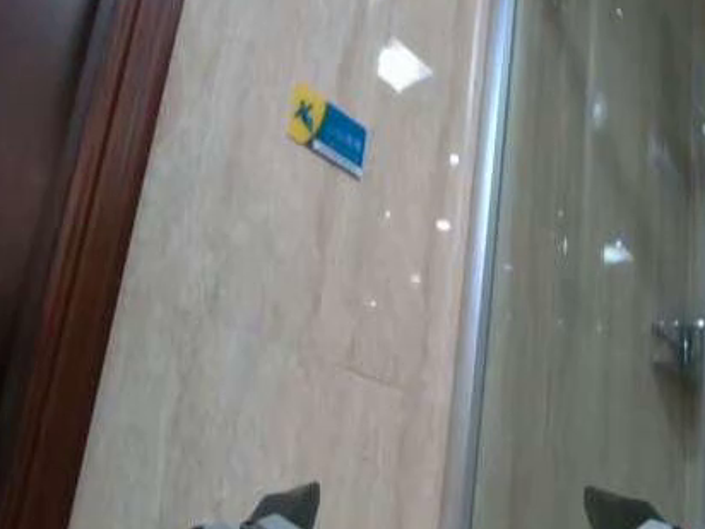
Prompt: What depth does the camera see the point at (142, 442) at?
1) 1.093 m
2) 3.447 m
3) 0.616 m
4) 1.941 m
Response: 3)

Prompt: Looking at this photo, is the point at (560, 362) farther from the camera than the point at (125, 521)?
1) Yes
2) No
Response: 1)

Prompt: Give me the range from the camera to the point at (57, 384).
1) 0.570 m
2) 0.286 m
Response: 1)

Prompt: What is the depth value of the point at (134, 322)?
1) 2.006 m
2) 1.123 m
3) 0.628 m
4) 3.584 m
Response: 3)

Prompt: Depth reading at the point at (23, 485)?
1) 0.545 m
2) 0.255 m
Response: 1)

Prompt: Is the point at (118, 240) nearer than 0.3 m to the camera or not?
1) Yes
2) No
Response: 2)

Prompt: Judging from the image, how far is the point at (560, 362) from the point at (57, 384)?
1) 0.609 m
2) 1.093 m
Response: 1)

